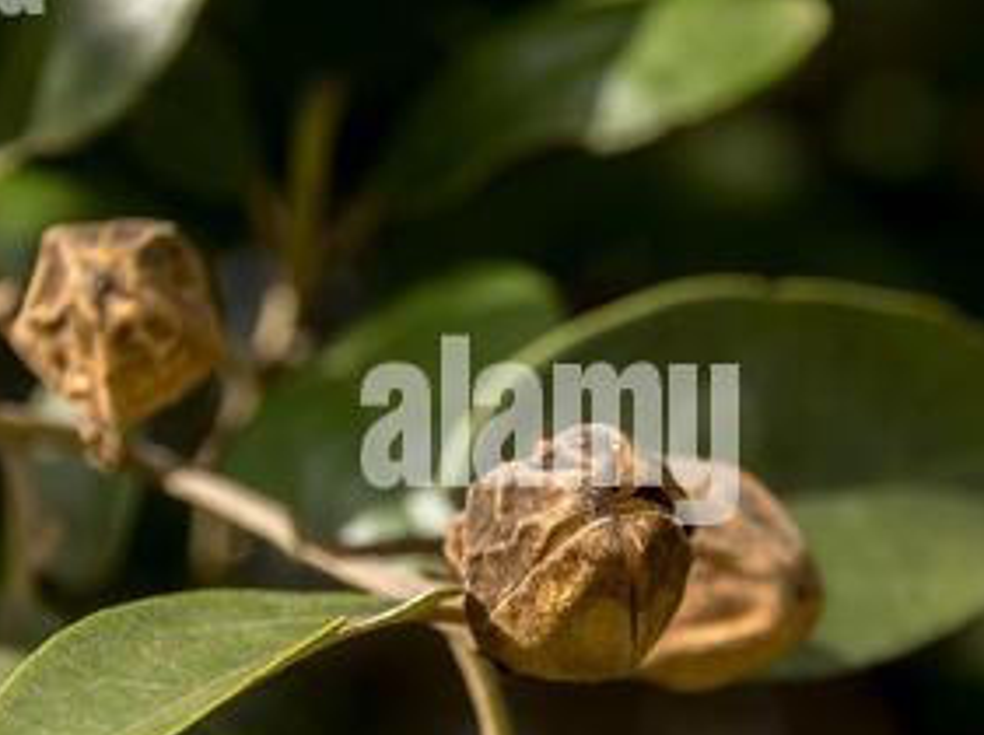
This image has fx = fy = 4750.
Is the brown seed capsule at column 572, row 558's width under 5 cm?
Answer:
Yes
